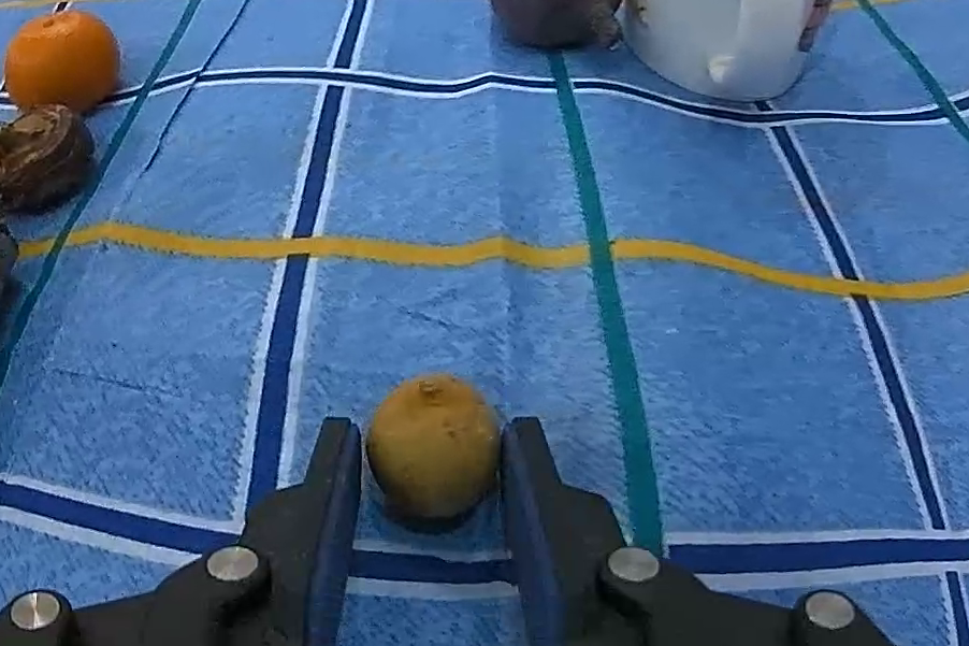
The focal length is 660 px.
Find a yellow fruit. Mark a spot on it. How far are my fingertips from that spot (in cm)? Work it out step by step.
Where the fingertips would meet: at (429, 449), depth: about 12.9 cm
Yellow fruit: at (434, 460), depth: about 10.9 cm
Forward = object depth - fingertip depth = 10.9 - 12.9 = -2.0 cm
Right of the fingertips: about 0.1 cm
Down from the fingertips: about -0.4 cm
Straight-line distance = sqrt(forward^2 + right^2 + down^2) = sqrt((-2.0)^2 + 0.1^2 + (-0.4)^2) = 2.0 cm
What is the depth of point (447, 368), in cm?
14.1
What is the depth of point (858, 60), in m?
0.214
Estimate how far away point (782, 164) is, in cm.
19.1
